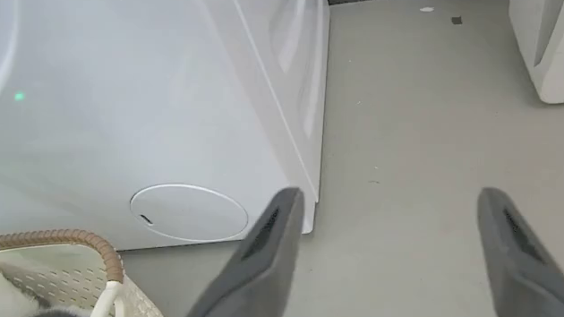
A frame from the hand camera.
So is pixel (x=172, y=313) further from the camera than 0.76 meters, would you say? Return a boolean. False
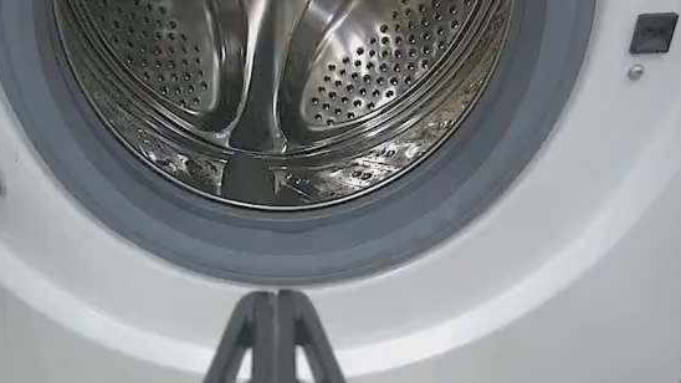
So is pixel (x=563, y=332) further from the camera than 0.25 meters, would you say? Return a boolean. True
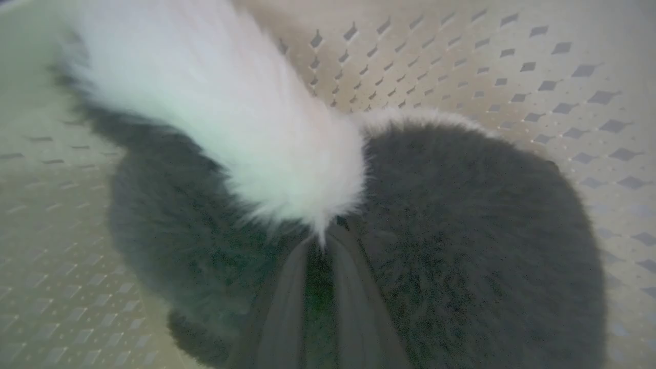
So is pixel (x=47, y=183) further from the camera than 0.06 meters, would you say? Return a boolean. True
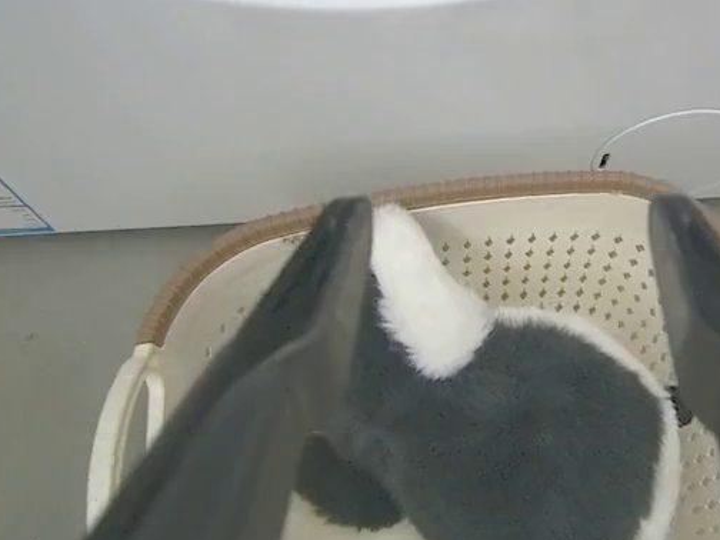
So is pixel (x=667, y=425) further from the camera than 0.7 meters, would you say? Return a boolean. False
